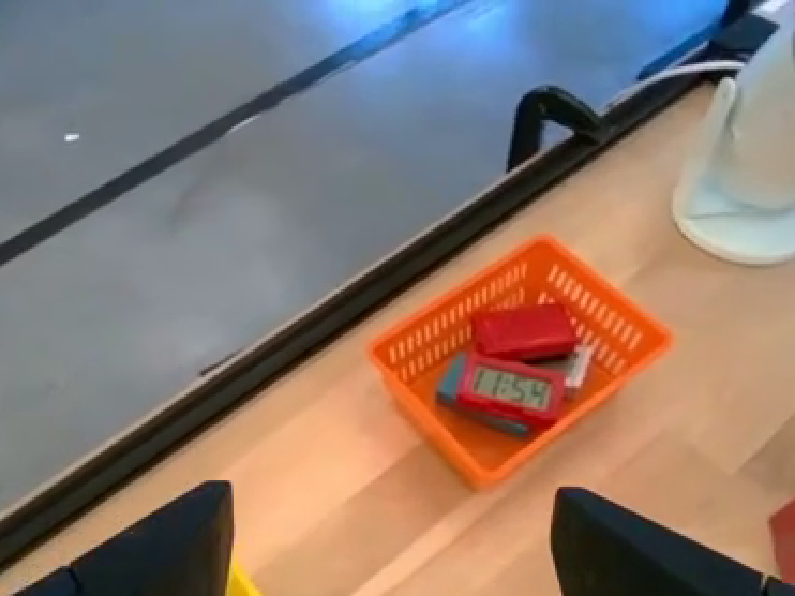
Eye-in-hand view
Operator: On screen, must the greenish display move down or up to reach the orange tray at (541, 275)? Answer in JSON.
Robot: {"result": "up"}
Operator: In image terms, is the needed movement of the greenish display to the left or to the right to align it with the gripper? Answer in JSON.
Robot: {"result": "left"}
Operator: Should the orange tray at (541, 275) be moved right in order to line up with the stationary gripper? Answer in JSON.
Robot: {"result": false}
